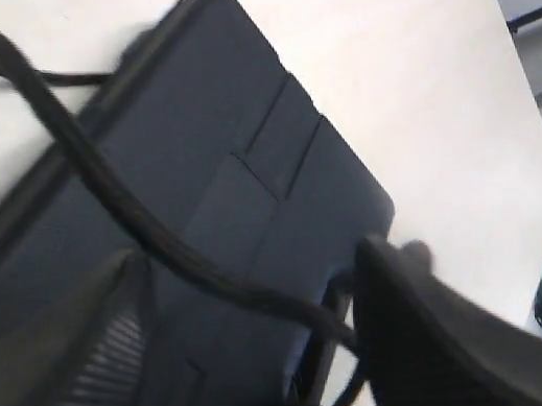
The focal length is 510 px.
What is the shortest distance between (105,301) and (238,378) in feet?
0.619

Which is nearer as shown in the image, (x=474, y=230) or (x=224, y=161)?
(x=224, y=161)

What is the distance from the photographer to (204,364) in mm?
250

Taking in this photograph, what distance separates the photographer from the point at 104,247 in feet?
0.725

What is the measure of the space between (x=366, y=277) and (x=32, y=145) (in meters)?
0.218

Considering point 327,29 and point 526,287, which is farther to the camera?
point 526,287

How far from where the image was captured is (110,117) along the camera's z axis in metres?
0.232

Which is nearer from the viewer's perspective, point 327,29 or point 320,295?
point 320,295

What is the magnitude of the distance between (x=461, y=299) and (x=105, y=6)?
0.294 meters

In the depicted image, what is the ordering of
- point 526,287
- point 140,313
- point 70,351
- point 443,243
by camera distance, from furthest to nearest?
point 526,287 → point 443,243 → point 140,313 → point 70,351

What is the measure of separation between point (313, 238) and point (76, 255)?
152 mm

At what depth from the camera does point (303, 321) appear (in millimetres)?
297

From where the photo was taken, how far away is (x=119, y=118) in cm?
23.5

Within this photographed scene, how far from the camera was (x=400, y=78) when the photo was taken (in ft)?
1.869

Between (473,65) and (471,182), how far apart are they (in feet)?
0.619

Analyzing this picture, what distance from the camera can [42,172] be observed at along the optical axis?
0.717 feet

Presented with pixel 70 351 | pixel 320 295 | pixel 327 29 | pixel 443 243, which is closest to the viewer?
pixel 70 351

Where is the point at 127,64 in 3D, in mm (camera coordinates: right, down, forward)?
(-76, -73, 265)

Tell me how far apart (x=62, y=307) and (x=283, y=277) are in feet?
0.702

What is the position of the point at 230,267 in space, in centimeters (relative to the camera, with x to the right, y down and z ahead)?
(-2.1, 3.4, 27.0)

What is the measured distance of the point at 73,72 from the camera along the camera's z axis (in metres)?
0.288

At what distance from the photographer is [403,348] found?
0.303ft

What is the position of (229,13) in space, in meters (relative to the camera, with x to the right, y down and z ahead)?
(-0.025, -0.112, 0.296)
